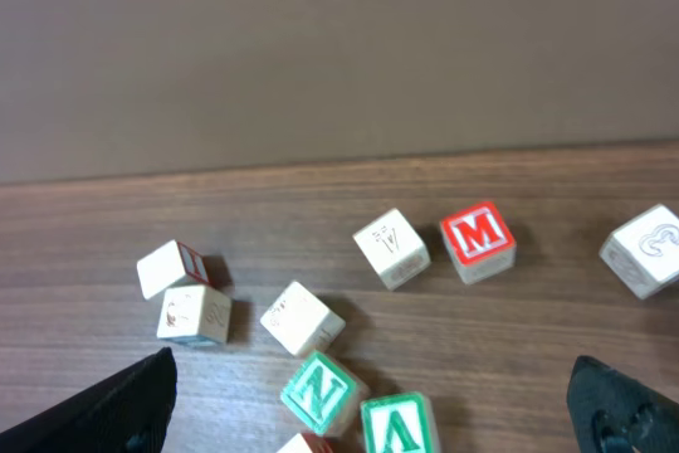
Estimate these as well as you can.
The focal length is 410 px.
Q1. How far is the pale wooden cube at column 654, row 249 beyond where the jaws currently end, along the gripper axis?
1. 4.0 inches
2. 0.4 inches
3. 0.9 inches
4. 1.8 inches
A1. 1

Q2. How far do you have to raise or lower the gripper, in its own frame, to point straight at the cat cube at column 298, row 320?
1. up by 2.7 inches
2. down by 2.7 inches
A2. 2

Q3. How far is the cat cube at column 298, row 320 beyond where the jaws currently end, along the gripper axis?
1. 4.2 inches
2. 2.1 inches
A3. 1

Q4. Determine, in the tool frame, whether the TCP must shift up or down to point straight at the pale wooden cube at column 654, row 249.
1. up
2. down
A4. 2

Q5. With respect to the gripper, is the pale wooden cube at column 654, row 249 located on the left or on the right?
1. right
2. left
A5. 1

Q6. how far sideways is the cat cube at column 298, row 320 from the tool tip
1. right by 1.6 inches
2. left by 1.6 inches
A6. 2

